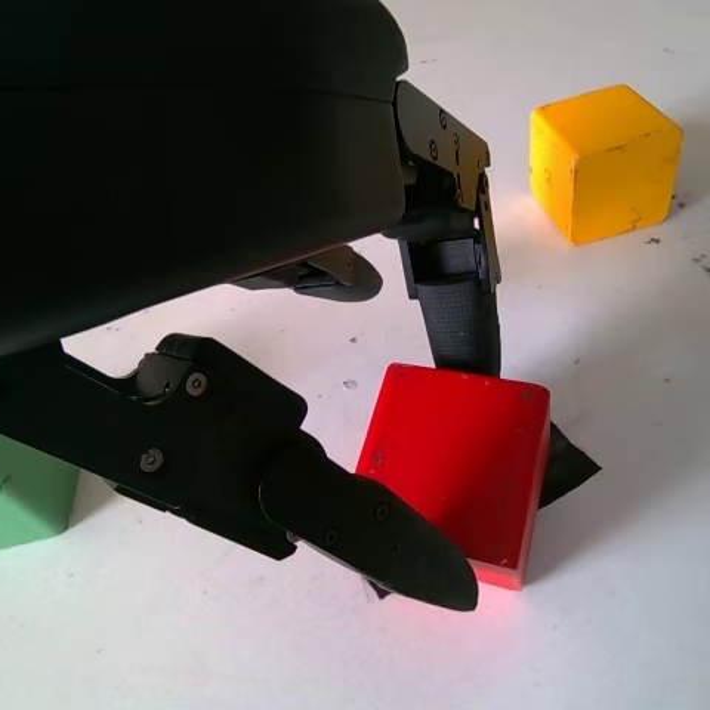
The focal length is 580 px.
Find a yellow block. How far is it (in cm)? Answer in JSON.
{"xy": [602, 148], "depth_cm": 19.9}
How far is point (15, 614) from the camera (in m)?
0.193
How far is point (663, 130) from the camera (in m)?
0.200
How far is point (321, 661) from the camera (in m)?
0.166
